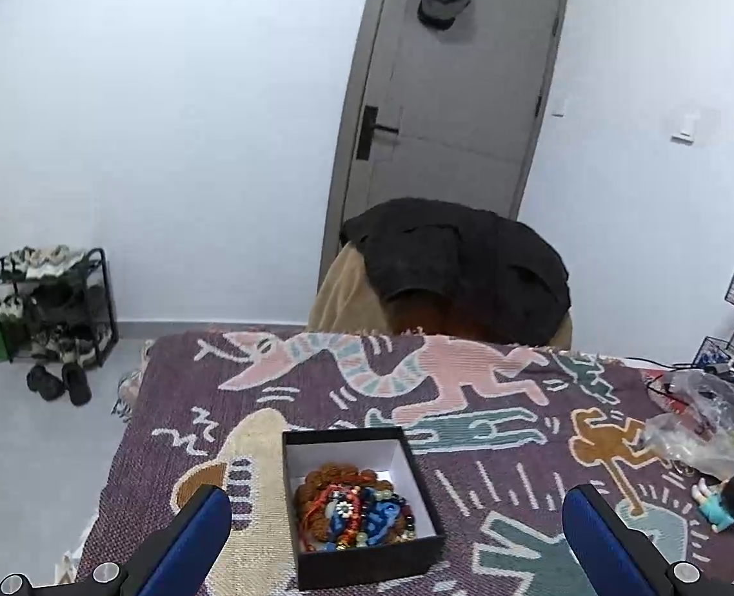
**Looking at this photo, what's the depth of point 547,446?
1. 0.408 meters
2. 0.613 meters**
1.

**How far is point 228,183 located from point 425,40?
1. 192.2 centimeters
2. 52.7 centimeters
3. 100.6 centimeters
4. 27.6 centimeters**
3.

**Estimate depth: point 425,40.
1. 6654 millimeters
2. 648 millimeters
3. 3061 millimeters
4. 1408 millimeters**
4.

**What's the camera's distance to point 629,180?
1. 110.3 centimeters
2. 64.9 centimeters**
1.

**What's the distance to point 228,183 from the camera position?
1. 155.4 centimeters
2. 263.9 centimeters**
1.

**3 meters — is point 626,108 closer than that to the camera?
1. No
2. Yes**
2.

